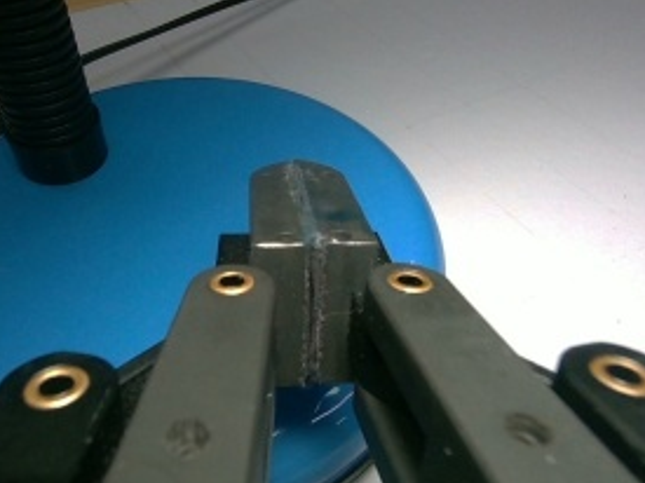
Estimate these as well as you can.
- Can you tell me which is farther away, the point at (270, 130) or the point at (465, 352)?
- It's the point at (270, 130).
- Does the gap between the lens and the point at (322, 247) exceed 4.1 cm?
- Yes
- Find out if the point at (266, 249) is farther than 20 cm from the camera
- No
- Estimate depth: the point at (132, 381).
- Roughly 7 cm from the viewpoint.
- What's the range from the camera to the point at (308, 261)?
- 8 cm.
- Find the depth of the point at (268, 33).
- Its depth is about 24 cm.
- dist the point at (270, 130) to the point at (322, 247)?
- Estimated: 8 cm.
